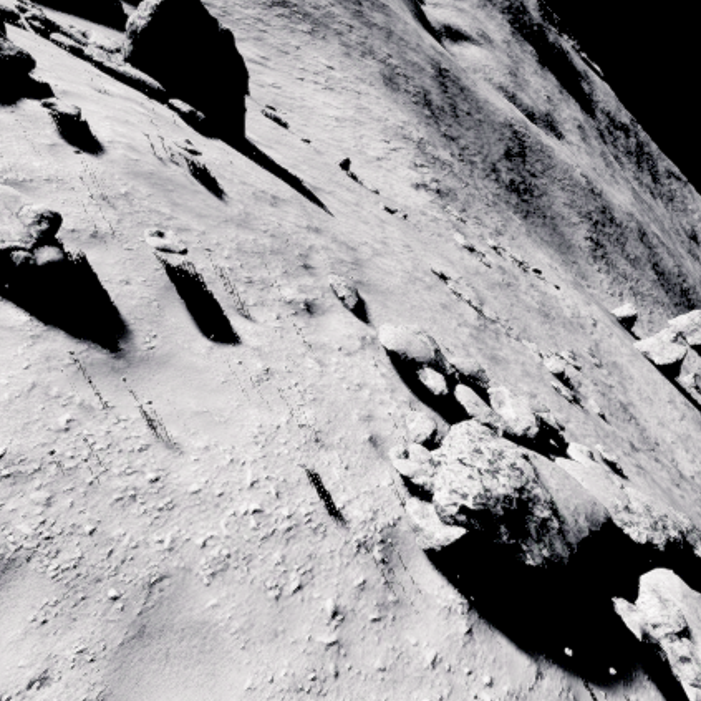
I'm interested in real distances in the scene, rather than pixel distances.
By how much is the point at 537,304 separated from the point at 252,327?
22.5m

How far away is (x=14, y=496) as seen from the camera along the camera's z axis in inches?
151

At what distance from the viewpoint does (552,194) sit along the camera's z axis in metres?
80.7

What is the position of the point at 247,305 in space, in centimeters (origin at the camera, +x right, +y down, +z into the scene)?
(-145, -62, 743)

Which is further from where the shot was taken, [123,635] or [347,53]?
[347,53]

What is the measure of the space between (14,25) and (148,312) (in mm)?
11391

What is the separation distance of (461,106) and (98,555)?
250 ft

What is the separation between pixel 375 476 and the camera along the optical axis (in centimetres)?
566

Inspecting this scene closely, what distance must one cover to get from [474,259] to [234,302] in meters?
20.1

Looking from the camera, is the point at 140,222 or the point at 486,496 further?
the point at 140,222

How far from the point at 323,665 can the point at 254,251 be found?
247 inches

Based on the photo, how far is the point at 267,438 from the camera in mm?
5409

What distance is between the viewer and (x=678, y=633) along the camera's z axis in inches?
217

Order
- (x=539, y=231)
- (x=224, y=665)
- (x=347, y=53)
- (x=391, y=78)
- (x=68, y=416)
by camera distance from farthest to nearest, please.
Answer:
(x=539, y=231) → (x=391, y=78) → (x=347, y=53) → (x=68, y=416) → (x=224, y=665)

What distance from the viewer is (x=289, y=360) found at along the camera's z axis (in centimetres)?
676

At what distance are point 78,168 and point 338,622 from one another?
664cm

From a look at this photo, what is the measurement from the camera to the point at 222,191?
9496 millimetres

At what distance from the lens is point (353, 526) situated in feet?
16.4

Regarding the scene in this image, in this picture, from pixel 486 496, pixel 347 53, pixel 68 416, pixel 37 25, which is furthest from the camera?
pixel 347 53

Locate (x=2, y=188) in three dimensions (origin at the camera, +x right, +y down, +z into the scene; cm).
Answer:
(-358, -166, 545)

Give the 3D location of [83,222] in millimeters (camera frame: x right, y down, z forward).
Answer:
(-3250, -1546, 6453)

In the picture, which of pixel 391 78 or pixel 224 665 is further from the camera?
pixel 391 78

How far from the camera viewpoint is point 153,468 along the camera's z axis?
449cm
